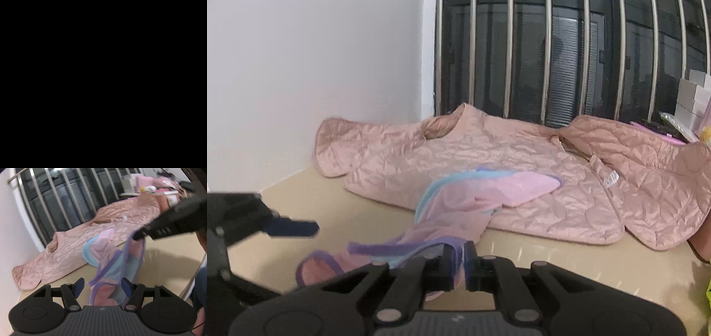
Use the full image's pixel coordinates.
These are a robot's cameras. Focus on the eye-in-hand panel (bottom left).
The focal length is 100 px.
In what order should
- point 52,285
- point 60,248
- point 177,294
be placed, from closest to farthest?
point 177,294 → point 52,285 → point 60,248

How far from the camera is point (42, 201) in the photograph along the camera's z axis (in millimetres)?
603

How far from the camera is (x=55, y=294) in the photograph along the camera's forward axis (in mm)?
83

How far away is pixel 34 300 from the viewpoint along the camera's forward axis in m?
0.05

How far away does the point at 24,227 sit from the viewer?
2.131ft

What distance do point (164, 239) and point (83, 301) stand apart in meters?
0.32

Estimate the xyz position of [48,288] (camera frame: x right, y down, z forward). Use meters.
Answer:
(-0.053, 0.032, 0.079)

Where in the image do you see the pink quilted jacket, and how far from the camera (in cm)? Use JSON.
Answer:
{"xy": [77, 248], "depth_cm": 47.9}

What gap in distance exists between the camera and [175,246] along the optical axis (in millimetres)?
239

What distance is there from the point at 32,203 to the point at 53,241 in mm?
491

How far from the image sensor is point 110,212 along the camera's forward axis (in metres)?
0.68

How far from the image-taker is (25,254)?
21.65 inches

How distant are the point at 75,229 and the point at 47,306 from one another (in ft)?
2.58

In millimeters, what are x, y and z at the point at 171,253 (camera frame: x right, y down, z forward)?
(192, -8, 225)

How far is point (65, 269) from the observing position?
0.34m

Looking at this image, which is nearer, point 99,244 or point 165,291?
point 165,291

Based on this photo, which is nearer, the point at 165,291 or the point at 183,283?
the point at 165,291

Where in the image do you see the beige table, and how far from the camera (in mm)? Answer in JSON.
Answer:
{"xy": [161, 271], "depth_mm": 194}

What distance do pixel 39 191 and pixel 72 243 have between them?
1.922ft
